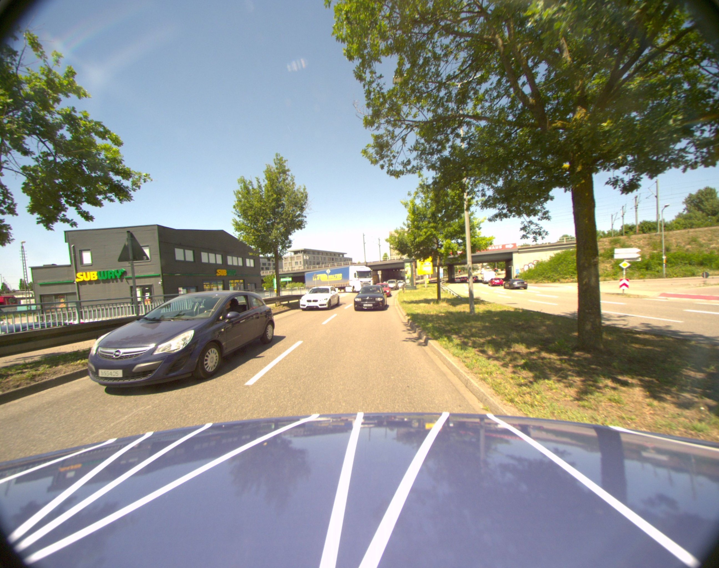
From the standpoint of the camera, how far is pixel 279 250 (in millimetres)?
16728

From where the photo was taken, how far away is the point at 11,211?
16.4ft

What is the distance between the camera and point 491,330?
7.61 m

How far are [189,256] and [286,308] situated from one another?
46.7 ft

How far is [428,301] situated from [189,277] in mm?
21101

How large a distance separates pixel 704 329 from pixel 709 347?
10.0 ft

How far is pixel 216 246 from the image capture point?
27.3m

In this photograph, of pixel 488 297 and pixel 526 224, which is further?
pixel 488 297

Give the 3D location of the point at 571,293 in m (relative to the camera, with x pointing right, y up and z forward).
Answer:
(19.42, -0.60, 23.25)

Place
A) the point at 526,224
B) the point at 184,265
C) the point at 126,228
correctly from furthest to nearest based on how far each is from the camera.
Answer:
the point at 184,265, the point at 126,228, the point at 526,224

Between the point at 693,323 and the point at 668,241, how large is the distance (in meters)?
45.2

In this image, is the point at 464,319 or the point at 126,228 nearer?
the point at 464,319

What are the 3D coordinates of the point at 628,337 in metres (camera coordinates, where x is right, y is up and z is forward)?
(6.42, -1.22, 6.07)

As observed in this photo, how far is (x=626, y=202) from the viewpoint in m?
4.02

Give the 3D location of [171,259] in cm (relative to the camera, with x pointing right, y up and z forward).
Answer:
(-1572, 226, 2101)

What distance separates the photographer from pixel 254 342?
6.04 m

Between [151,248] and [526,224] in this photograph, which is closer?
[526,224]

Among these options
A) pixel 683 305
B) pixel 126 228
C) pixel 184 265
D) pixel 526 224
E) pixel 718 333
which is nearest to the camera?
pixel 526 224

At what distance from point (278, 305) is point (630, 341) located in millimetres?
15502

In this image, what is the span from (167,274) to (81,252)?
22.1 ft

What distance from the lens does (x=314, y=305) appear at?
1473 cm

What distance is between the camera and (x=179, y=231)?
72.2 ft

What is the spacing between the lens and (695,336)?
6.73 meters
